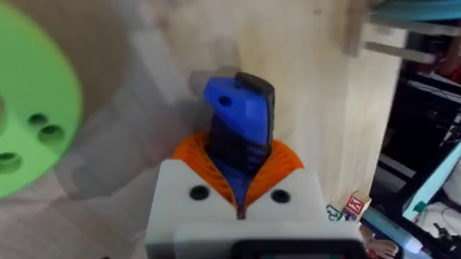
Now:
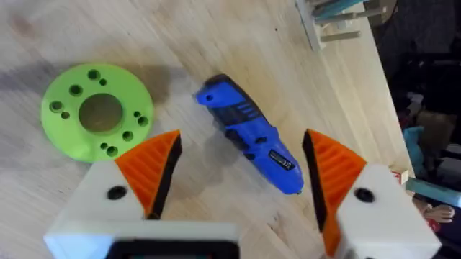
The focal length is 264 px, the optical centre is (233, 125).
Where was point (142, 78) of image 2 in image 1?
[69, 33]
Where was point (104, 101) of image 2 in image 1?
out of view
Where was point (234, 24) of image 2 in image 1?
out of view
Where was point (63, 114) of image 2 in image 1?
out of view
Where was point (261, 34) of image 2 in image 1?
[301, 11]
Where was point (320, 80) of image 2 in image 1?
[338, 94]
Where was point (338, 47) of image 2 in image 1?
[370, 57]
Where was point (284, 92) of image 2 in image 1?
[297, 103]
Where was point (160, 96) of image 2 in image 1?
[106, 78]
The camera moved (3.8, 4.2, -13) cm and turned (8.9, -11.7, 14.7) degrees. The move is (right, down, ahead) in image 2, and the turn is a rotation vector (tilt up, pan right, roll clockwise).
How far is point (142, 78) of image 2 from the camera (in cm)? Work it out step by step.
In image 1: (69, 33)
Lens distortion: small
With the camera's turn undone = (69, 33) rotated by (-8.9, 11.7, -14.7) degrees = (129, 115)
Shift in y = 115 − 78 = 37 px
Pixels from centre = 115 − 125 = -10 px
Depth = (focal length × move down − pixels from centre × move ahead) / shift = (264 × 4.2 − (-10) × (-13)) / 37 = (1108.8 − 130) / 37 = 978.8 / 37 = 26.5 cm
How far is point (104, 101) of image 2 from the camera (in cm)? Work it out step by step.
In image 1: out of view, so can't triangulate
Depth ≈ 24.5 cm
